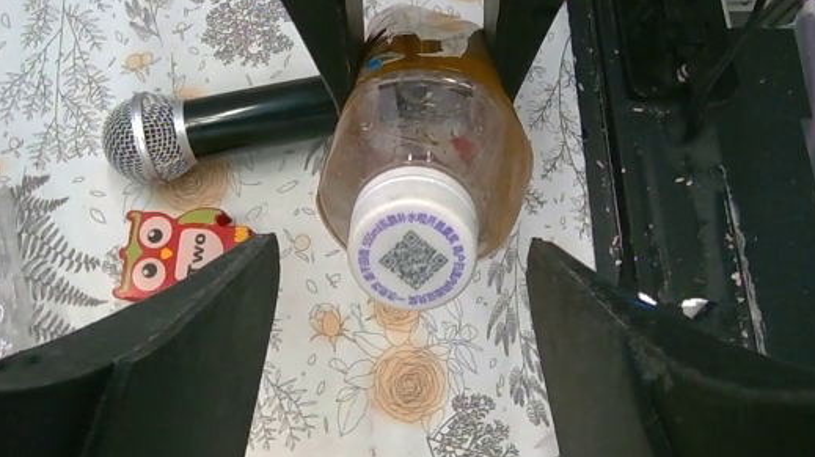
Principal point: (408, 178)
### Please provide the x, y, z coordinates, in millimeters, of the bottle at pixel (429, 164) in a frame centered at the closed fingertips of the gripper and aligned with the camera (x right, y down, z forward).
(7, -22, 5)

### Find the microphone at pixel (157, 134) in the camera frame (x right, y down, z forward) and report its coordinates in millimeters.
(-131, -23, 322)

